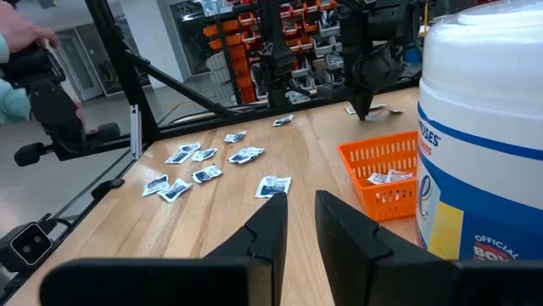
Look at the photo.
For the log: distance between pixel (462,86) and pixel (34,188) (millimetres)? No need to be exact. Number only. Answer: 3717
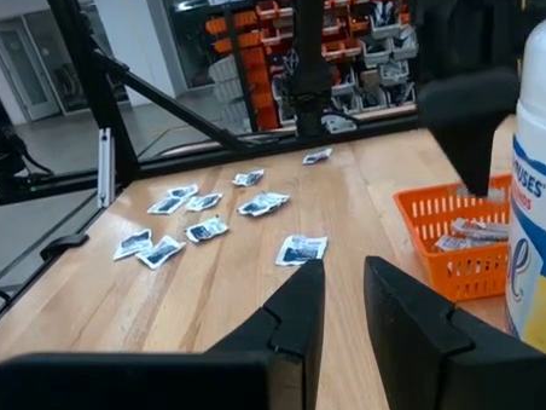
For the log: distance between pixel (56,331) and pixel (0,275) (millimetres)? No need to be exact. Number only. Answer: 2427
